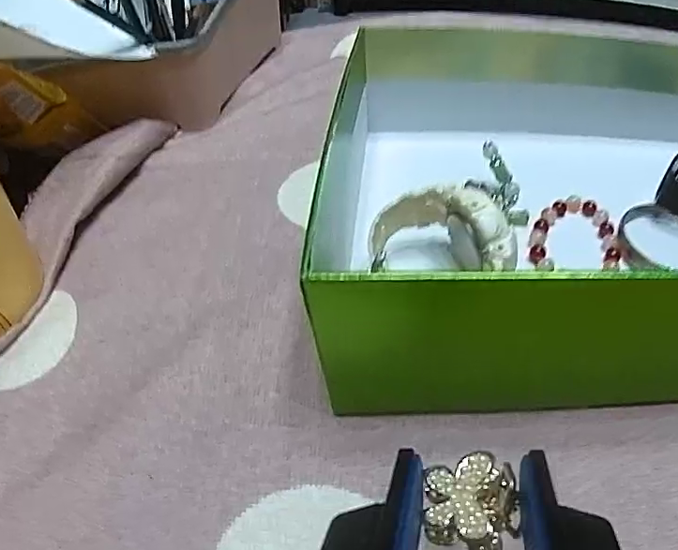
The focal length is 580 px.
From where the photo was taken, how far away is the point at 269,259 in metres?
0.284

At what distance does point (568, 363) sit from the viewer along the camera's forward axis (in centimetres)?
18.3

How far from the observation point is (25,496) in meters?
0.202

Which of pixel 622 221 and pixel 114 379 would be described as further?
pixel 622 221

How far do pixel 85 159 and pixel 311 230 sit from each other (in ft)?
0.768

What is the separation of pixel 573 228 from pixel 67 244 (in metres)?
0.276

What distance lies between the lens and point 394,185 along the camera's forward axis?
0.313 m

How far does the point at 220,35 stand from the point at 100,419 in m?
0.275

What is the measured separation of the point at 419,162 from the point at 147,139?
18.0 centimetres

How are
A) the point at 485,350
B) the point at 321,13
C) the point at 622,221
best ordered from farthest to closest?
the point at 321,13
the point at 622,221
the point at 485,350

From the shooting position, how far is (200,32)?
35.5cm

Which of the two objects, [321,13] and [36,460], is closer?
[36,460]

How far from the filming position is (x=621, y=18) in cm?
165.0

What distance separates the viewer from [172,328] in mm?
258

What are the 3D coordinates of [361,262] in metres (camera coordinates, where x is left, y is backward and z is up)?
(-0.010, -0.268, 0.006)

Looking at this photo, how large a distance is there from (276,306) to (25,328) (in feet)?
0.460

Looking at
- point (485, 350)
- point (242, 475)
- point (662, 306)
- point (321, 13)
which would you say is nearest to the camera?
point (662, 306)

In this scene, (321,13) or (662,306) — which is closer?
(662,306)

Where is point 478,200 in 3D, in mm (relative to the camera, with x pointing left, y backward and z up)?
(-57, -231, 31)

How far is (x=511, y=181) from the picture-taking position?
0.983 feet

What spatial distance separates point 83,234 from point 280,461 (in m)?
0.196

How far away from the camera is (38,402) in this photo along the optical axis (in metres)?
0.235

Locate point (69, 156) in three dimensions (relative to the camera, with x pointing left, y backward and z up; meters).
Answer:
(0.181, -0.348, 0.079)
